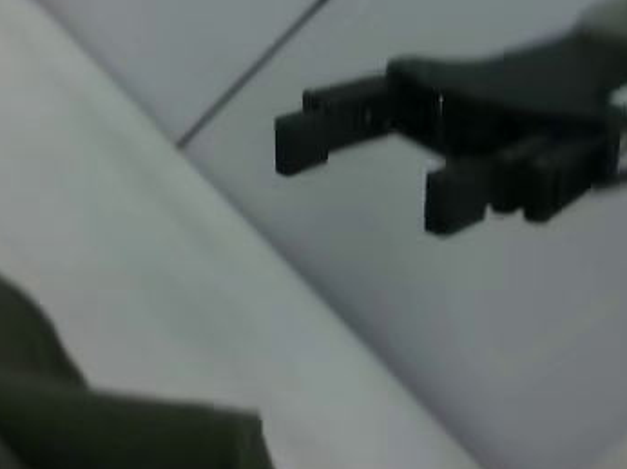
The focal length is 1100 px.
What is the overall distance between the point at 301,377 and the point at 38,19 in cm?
34.7

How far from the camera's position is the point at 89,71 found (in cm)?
81.4

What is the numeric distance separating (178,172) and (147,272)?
19.3cm

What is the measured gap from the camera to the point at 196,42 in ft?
2.71

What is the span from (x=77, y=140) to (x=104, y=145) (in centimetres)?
3.5

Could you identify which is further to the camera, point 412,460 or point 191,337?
point 412,460

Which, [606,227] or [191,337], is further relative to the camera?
[606,227]

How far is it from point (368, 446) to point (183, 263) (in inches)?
6.21

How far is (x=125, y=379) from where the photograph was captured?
50.8 centimetres

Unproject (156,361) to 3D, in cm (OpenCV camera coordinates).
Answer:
(-7.7, 6.2, 54.5)

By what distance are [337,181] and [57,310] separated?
350 millimetres

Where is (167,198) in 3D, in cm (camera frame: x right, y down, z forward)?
(-9.8, -2.4, 73.7)

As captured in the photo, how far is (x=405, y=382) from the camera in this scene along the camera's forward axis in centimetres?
83.2

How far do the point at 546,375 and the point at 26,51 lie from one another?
0.43 metres

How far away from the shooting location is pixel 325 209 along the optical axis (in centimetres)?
82.5

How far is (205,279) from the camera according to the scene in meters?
0.68

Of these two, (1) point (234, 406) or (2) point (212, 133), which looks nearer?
(1) point (234, 406)

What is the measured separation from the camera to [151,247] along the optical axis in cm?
65.1

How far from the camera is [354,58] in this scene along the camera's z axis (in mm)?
801

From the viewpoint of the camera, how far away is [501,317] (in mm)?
811

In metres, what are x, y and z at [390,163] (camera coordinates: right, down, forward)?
(0.056, -0.052, 0.808)
